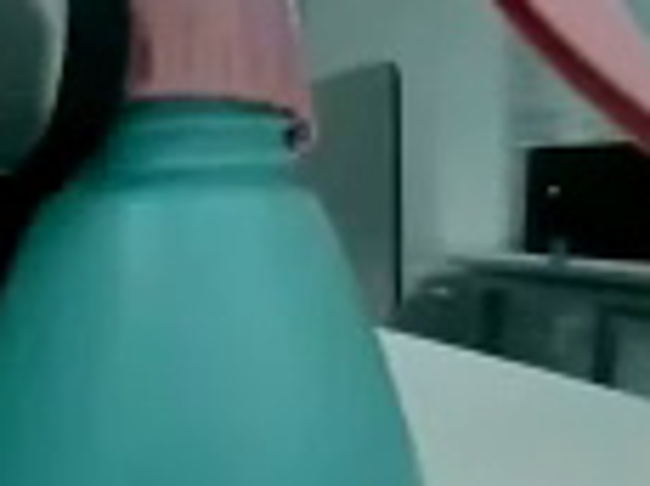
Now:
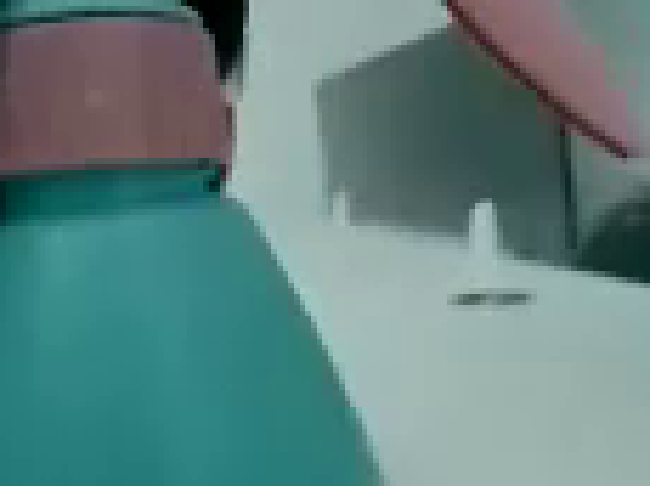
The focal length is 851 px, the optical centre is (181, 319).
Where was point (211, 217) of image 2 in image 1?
moved
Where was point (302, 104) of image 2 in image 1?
hidden
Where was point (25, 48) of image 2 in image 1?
moved
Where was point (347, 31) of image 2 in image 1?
hidden
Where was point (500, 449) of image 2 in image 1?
out of view
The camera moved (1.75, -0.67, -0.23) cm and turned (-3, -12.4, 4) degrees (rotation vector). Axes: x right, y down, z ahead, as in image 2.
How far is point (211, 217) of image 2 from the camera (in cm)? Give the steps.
Match in image 1: it moved, so can't triangulate
Depth ~ 8.6 cm
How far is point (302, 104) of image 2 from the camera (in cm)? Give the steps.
Match in image 1: hidden, so can't triangulate
Depth ~ 171.2 cm
